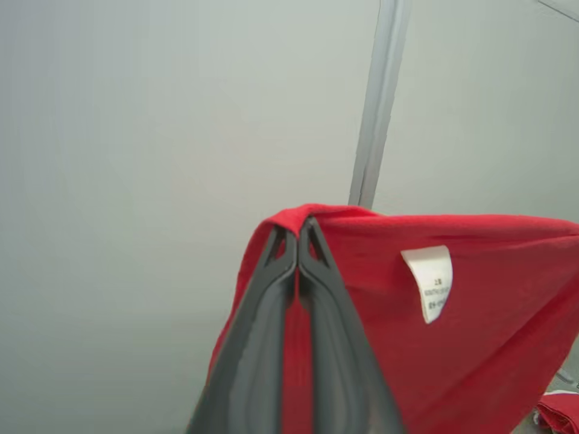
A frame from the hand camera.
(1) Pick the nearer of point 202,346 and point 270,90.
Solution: point 270,90
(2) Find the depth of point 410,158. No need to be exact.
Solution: 0.69 meters
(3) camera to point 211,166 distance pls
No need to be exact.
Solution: 0.53 meters
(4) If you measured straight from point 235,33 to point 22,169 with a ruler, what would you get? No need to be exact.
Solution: 0.40 meters
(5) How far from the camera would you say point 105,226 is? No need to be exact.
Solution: 0.50 meters
